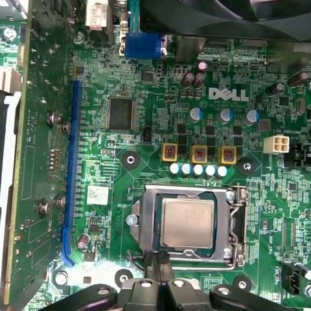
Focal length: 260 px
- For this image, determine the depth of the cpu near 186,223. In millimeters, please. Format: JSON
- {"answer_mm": 158}
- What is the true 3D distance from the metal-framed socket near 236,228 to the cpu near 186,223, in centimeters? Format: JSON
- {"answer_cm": 3}
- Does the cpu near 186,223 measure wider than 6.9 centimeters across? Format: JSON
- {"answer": false}
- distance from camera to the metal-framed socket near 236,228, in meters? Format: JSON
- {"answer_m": 0.16}
